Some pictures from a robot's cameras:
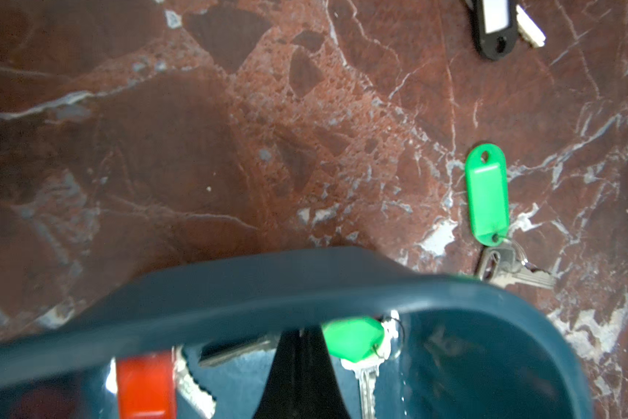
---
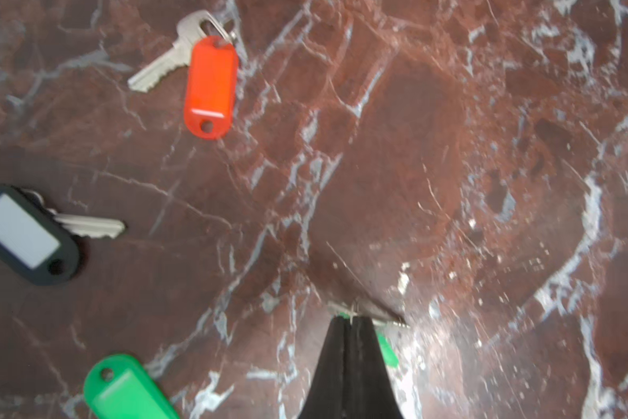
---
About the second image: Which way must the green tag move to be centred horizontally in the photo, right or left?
right
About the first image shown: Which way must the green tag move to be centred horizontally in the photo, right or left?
left
